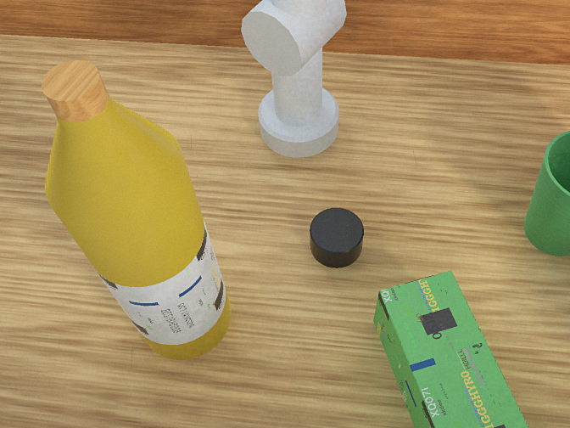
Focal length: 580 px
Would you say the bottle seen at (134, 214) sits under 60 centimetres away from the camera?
yes

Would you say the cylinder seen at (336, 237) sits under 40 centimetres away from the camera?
no

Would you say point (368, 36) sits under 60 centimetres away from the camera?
no

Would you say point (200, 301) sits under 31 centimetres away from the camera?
no

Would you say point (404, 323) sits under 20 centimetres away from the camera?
no

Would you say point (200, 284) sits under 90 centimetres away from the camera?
yes

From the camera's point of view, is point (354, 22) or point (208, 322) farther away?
point (354, 22)

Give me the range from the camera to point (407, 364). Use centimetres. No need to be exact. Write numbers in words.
forty-seven centimetres

